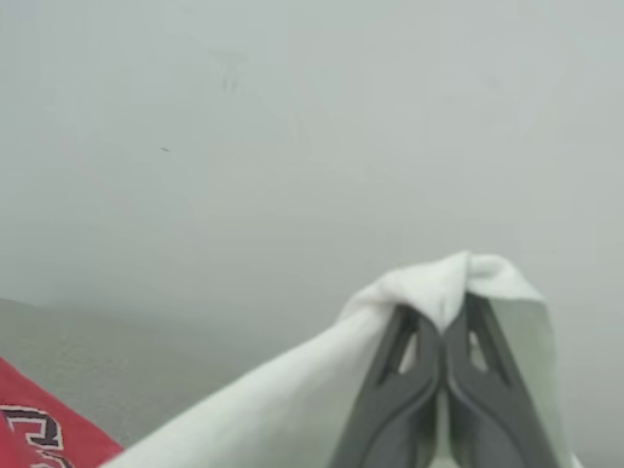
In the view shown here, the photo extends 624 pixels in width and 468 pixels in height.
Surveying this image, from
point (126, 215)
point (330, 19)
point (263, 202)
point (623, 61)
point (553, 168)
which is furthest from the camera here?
point (126, 215)

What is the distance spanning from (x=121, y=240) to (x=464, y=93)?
541 mm

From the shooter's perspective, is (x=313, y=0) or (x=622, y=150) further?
(x=313, y=0)

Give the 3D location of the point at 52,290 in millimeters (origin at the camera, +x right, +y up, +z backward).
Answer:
(-399, -91, -1018)

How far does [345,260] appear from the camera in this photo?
703mm

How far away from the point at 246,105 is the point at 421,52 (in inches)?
8.71

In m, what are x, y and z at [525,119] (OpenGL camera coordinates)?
(0.201, 0.111, -0.540)

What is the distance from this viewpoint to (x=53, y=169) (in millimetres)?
910

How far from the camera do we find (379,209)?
0.657 meters

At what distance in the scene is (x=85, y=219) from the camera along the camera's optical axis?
3.001 feet

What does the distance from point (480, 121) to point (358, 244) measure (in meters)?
0.206

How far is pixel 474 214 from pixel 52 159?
60.5 centimetres

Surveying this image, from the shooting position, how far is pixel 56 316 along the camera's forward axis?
2.479ft

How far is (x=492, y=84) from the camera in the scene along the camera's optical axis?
1.792 feet

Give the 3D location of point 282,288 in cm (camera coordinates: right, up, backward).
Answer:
(-3.6, -6.9, -76.9)

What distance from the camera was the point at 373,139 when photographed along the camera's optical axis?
632 mm

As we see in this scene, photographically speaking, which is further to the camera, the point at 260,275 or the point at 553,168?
the point at 260,275

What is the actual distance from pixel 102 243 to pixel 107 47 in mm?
279

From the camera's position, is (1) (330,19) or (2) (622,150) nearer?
(2) (622,150)

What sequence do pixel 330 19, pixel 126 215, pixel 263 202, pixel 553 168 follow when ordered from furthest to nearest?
pixel 126 215
pixel 263 202
pixel 330 19
pixel 553 168

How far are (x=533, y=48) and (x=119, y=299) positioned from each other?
0.693 m

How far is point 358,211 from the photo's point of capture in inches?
26.45

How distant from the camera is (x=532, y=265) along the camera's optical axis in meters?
0.582
